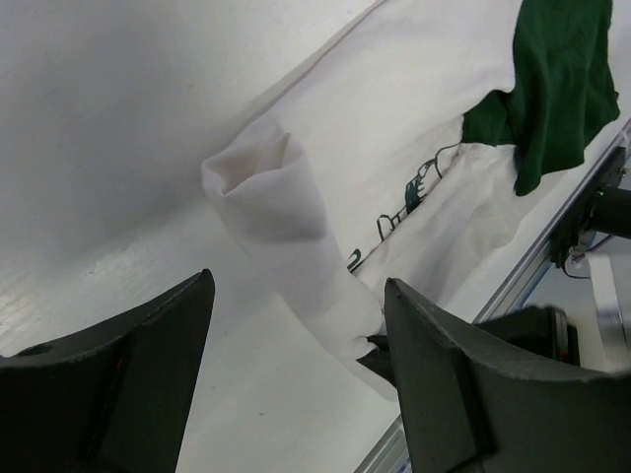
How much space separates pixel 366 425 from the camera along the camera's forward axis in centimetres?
35.0

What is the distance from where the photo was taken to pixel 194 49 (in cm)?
16.1

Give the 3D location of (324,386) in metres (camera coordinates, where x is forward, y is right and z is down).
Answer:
(0.293, 0.008, 0.113)

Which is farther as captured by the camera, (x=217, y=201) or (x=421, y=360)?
(x=217, y=201)

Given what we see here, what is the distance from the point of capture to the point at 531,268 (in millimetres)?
482

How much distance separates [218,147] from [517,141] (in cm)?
26.1

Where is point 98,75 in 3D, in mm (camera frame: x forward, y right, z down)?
(143, -81, -61)

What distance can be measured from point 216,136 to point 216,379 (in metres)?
0.139

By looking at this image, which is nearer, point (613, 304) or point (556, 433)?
point (556, 433)

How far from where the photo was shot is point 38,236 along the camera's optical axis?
0.147 m

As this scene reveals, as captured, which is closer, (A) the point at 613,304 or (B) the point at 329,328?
(A) the point at 613,304

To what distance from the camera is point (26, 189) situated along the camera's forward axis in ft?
0.459

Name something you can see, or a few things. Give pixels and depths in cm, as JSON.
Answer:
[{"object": "white shirt", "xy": [278, 209], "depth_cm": 16.8}]

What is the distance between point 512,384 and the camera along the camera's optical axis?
0.054m

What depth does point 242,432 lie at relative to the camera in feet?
0.829

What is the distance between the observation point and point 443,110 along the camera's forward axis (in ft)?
0.846

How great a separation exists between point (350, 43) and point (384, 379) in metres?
0.211

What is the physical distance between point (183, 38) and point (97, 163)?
62mm
